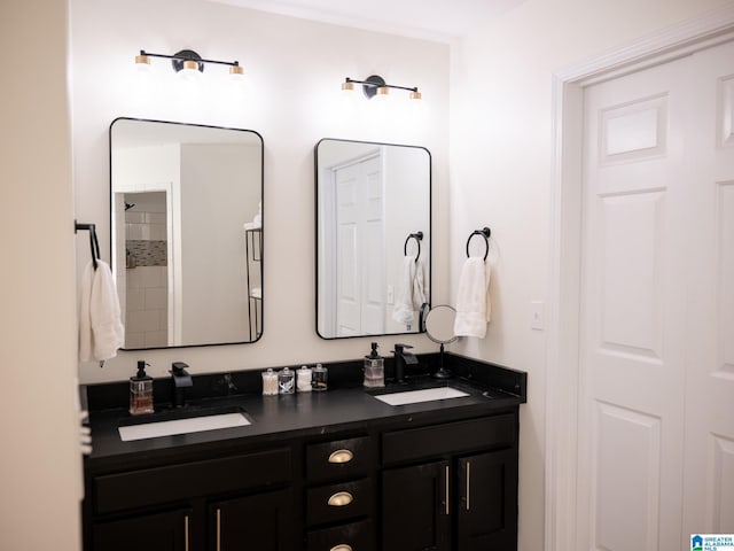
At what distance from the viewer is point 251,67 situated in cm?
261

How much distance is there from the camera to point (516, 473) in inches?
103

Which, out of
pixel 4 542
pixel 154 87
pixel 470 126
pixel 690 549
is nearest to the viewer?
pixel 4 542

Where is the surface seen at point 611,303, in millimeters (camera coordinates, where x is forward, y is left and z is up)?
(2311, -933, -107)

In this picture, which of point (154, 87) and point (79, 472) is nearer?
point (79, 472)

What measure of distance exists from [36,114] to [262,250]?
1.37 m

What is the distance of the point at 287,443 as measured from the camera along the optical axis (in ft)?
6.96

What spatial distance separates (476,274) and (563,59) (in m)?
0.97

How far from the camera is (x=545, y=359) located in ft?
8.15

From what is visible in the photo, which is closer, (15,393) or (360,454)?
(15,393)

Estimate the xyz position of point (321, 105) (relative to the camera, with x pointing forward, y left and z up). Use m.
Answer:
(2.77, 0.21, 0.78)

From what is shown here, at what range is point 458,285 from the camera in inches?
118

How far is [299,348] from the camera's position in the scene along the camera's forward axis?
9.04ft

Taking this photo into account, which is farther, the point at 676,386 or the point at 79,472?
the point at 676,386

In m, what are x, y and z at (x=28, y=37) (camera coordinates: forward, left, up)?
(1.31, 0.73, 0.51)

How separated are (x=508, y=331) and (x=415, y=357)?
44 cm

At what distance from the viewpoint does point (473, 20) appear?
109 inches

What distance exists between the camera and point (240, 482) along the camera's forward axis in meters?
2.05

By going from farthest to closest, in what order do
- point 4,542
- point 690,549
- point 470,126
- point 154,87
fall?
point 470,126 → point 154,87 → point 690,549 → point 4,542

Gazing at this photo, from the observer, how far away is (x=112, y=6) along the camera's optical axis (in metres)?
2.37

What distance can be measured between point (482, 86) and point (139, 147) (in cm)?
155

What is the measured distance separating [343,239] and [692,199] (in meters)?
1.43

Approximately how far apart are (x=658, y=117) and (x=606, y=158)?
25cm
